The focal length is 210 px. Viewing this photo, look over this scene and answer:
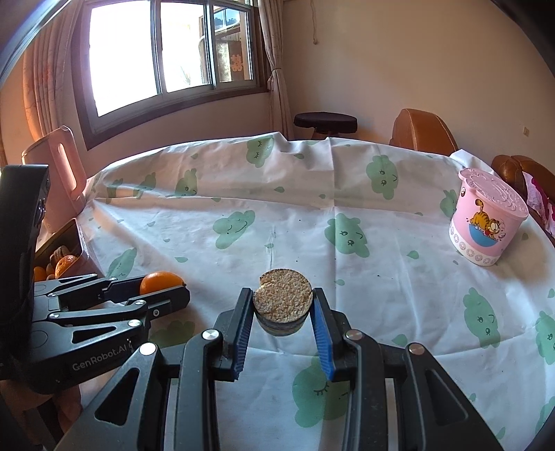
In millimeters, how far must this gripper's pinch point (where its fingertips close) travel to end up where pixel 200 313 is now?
74

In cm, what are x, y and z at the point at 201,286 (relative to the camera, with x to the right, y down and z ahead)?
(-6.9, 4.2, 17.5)

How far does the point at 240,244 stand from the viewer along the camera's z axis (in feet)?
0.696

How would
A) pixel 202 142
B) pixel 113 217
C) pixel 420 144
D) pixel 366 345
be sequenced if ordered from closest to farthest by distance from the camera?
1. pixel 366 345
2. pixel 113 217
3. pixel 202 142
4. pixel 420 144

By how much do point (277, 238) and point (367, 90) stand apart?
2.252 metres

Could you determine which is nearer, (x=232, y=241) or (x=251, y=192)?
(x=232, y=241)

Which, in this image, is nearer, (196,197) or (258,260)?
(258,260)

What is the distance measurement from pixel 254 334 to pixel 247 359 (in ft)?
0.065

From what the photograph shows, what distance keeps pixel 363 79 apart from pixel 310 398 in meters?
2.399

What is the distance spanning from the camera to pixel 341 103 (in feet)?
6.077

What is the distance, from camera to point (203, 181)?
29.6 centimetres

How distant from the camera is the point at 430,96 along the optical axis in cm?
132.1

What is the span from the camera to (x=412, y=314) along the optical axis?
0.454 feet

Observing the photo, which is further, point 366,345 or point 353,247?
point 353,247

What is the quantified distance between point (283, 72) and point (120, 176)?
2364 mm

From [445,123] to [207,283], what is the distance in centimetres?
240.9

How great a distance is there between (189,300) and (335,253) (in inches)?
5.27

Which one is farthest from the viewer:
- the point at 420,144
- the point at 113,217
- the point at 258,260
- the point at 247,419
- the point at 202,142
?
the point at 420,144

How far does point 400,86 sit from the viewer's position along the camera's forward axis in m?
1.434

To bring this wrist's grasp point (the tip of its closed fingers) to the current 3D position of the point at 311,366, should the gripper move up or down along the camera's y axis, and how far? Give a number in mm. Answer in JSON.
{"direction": "down", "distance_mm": 45}

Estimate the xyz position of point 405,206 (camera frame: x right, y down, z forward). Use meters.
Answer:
(0.163, -0.042, 0.240)

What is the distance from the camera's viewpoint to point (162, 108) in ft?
3.374

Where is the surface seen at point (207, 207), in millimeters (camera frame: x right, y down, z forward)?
(-95, -42, 268)

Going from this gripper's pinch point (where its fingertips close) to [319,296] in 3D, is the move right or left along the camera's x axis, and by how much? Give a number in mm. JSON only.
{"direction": "right", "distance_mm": 20}

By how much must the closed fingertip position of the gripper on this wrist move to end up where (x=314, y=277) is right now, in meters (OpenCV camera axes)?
(0.027, -0.005, 0.042)

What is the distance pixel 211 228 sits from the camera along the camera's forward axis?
0.774 feet

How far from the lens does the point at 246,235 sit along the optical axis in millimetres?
221
